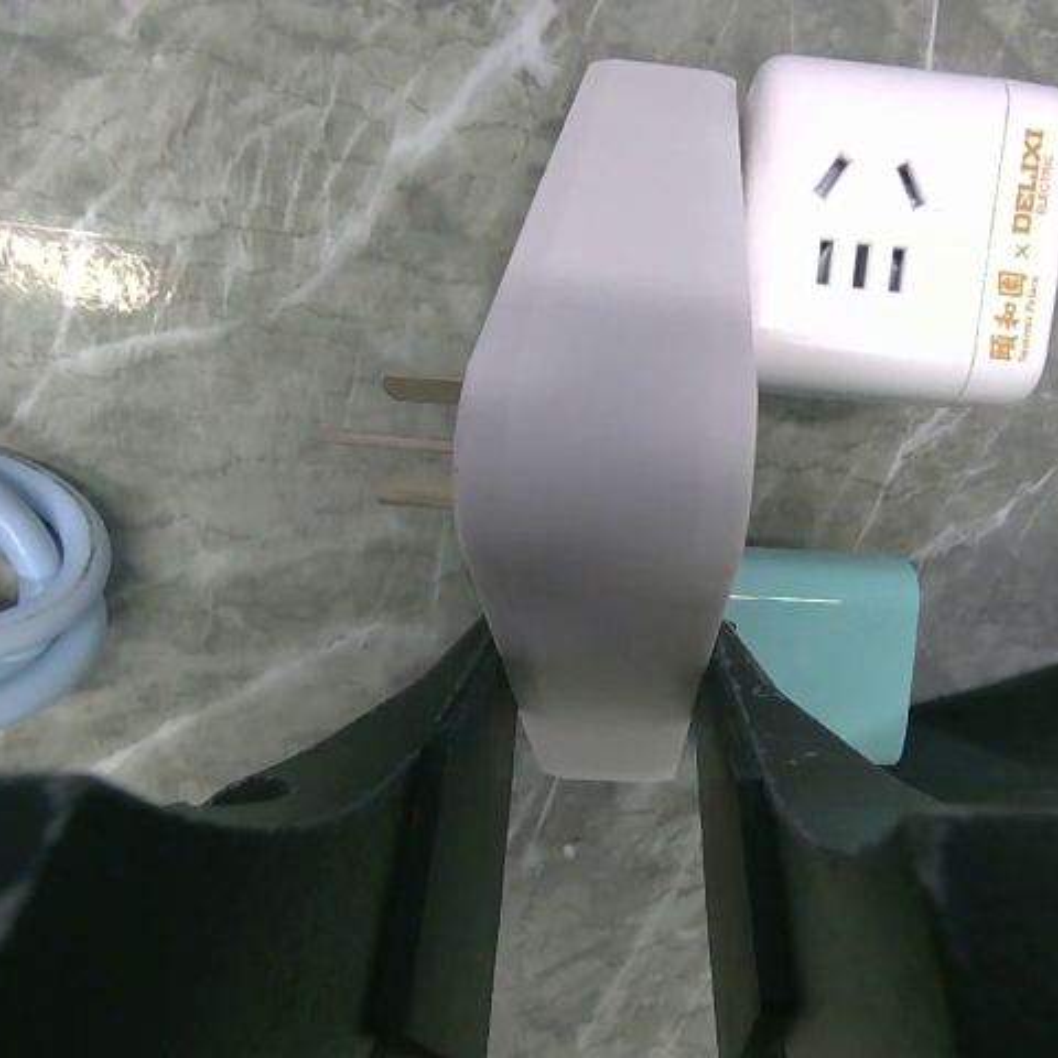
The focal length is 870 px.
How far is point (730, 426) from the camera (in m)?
0.094
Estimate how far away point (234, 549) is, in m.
0.173
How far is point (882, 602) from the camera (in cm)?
16.4
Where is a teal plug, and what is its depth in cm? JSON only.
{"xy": [829, 651], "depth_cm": 16.3}
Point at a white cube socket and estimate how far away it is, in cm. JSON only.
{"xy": [907, 232], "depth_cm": 14.8}
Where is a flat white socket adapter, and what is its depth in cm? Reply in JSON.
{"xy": [609, 419], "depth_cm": 9.3}
